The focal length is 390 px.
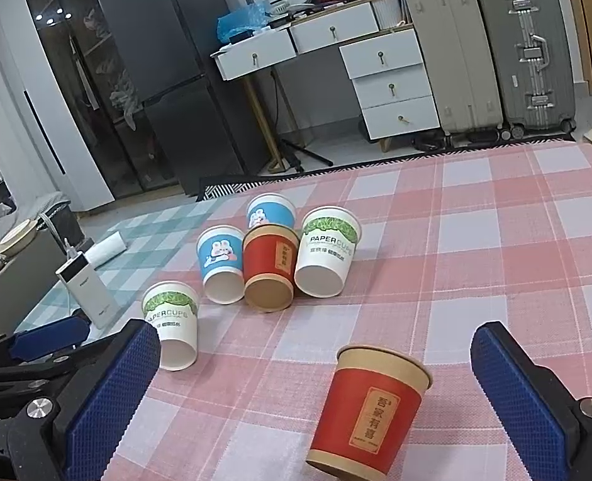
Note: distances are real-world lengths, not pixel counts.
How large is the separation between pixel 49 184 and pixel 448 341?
3575mm

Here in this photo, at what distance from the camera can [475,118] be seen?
1.54m

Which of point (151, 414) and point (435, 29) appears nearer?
point (151, 414)

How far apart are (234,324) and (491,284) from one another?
0.937 feet

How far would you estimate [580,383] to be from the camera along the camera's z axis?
8.54 inches

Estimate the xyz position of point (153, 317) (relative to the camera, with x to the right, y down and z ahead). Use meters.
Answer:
(-0.157, 0.086, 0.400)

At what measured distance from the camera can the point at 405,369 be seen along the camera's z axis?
228 mm

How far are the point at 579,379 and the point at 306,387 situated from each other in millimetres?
232

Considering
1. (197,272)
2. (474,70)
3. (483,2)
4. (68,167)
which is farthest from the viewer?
(68,167)

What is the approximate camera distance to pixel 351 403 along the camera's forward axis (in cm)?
22.4

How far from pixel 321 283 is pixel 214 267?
13.4 cm

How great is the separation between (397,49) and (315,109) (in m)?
0.86

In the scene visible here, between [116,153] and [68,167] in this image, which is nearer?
[116,153]

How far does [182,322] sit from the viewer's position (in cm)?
40.0

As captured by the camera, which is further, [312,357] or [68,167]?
[68,167]

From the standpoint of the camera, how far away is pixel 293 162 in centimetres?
216.4

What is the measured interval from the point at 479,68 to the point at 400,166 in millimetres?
1152

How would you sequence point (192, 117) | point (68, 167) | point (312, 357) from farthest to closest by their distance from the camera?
point (68, 167) → point (192, 117) → point (312, 357)

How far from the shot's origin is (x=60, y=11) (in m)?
1.96

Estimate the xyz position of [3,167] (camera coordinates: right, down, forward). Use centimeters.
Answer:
(-251.6, -57.6, 256.2)

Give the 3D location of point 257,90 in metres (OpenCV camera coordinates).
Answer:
(-0.232, -0.876, 2.149)

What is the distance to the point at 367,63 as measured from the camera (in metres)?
1.56

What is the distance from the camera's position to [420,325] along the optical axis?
1.114 ft
